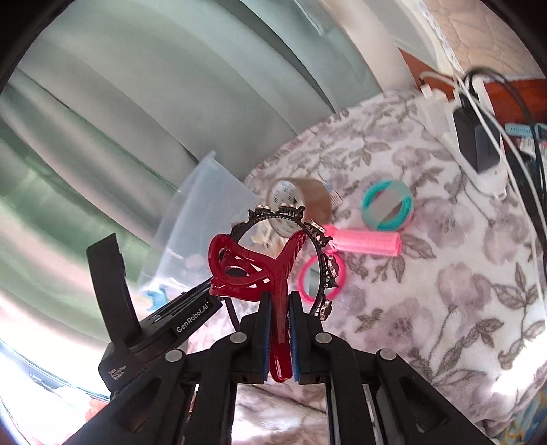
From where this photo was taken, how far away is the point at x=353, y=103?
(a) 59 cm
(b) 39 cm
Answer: (b)
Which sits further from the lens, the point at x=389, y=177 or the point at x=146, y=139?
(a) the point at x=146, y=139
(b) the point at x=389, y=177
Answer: (a)
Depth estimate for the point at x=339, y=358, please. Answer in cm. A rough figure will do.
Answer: 6 cm
